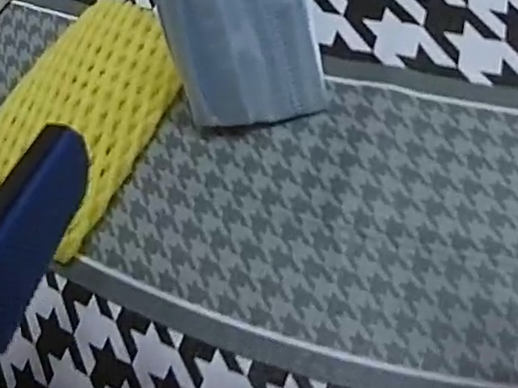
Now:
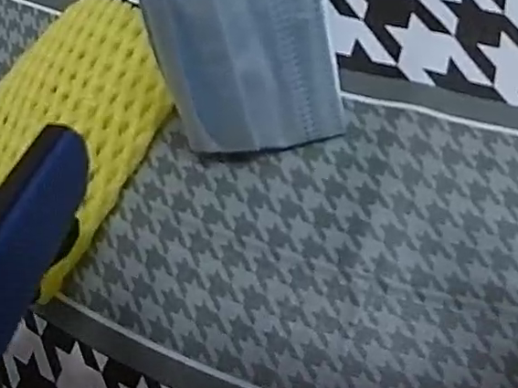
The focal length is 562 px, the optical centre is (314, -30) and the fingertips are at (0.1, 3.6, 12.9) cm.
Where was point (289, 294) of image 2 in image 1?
[280, 245]
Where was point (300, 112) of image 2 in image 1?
[287, 89]
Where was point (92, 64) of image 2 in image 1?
[108, 56]
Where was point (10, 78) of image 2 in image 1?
[34, 73]
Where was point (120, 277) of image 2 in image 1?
[132, 236]
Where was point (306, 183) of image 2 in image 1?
[294, 152]
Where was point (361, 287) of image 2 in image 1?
[343, 237]
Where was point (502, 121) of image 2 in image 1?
[466, 97]
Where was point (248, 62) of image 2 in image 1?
[242, 41]
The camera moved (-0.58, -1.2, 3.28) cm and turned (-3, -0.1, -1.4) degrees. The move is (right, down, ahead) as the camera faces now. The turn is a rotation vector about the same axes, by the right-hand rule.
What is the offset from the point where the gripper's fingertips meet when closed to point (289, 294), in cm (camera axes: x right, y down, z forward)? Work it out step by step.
Same point in image 1: (280, 245)
Lens distortion: too large to triangulate
Estimated depth: about 14.5 cm
Right of the camera: about -0.7 cm
Down from the camera: about 9.5 cm
From the fingertips = (right, down, depth) - fingertips = (-0.7, 9.5, 14.5) - (0.1, 3.6, 12.9) = (-0.8, 5.9, 1.6) cm
Would the fingertips close on that exact spot? no
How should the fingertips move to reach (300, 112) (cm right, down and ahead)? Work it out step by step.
Same point in image 1: (287, 89)
Lens distortion: small
Corrected for the turn = (287, 89) rotated by (3, 0.1, 1.4) degrees = (286, 58)
Shift in y = 58 - 112 = -54 px
Pixels from centre = 58 - (-30) = 88 px
Depth = (focal length * move down - pixels from centre * move ahead) / shift = (562 * (-1.2) - 88 * 3.28) / (-54) = (-674.4 - 288.64) / (-54) = -963.04 / (-54) = 17.8 cm
Right of the camera = (x - centre x) * depth / focal length = (300 - 314) * 17.8 / 562 = -0.4 cm
Down from the camera = (y - centre y) * depth / focal length = (112 - (-30)) * 17.8 / 562 = 4.5 cm
From the fingertips = (right, down, depth) - fingertips = (-0.4, 4.5, 17.8) - (0.1, 3.6, 12.9) = (-0.5, 0.9, 4.9) cm
Would the fingertips close on that exact spot? no
